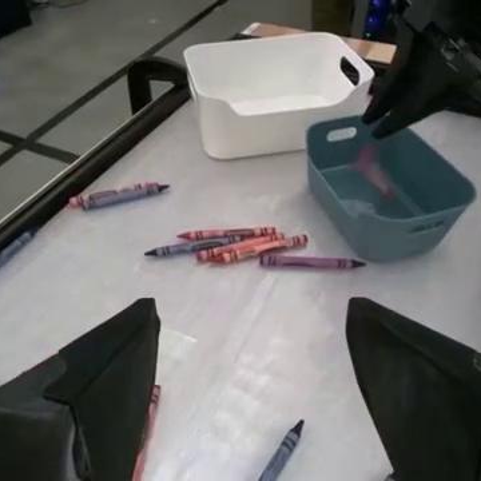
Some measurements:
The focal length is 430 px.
From the fingertips, the distance to the small blue-grey bin at (426, 202) comes to 36.7 cm.
Only counting the approach direction, the pink crayon at (370, 169) is forward of the fingertip plane by 37.8 cm.
